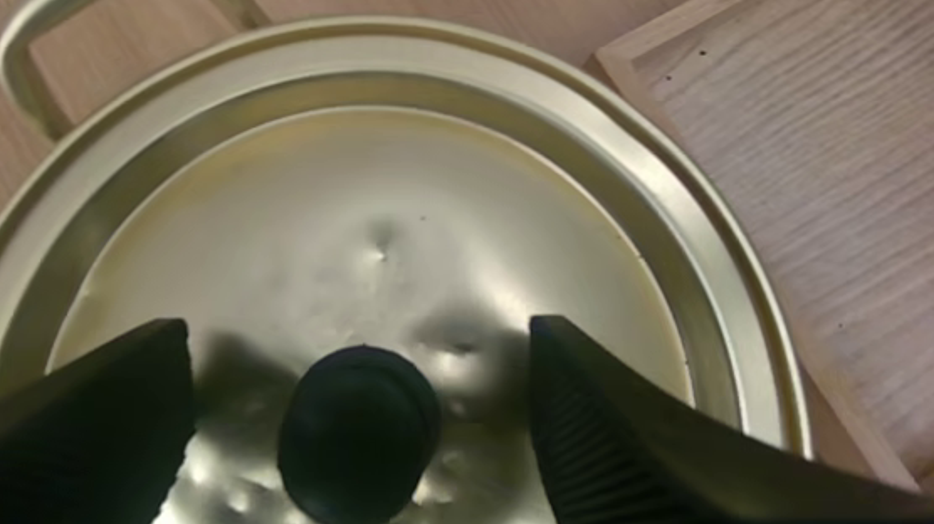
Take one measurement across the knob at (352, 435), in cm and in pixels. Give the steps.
Physical size ≈ 2.4 cm
Opposite edges: (290, 405), (424, 471)
Size in pixels = √((424 − 290)² + (471 − 405)²) = 149 px
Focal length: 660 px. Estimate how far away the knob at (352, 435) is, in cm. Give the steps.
Depth = focal length × physical size ÷ size in pixels = 660 × 2.4 ÷ 149 = 10.6 cm
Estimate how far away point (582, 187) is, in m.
0.144
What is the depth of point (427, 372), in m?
0.128
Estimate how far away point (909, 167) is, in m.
0.208
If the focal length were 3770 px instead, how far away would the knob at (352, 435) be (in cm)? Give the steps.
Depth = focal length × physical size ÷ size in pixels = 3770 × 2.4 ÷ 149 = 60.7 cm
